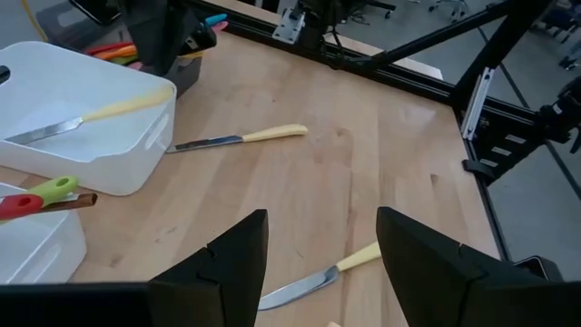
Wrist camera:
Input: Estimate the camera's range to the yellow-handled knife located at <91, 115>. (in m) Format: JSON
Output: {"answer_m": 0.350}
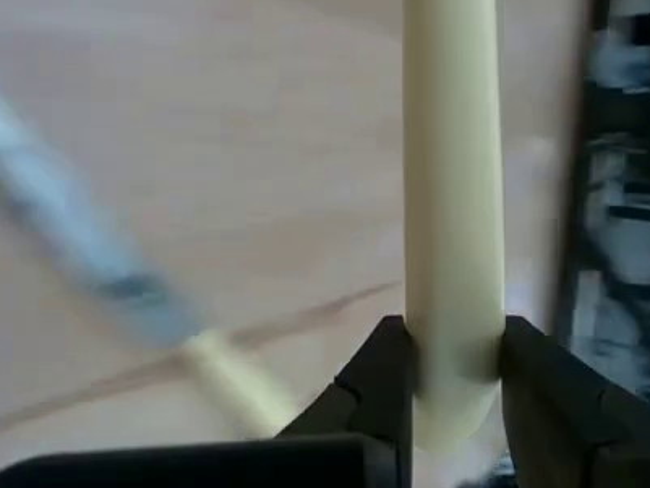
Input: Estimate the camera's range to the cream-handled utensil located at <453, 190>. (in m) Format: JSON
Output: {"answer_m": 0.093}
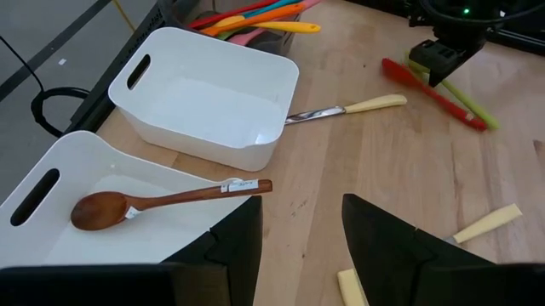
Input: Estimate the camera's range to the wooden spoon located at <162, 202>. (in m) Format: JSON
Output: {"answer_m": 0.274}
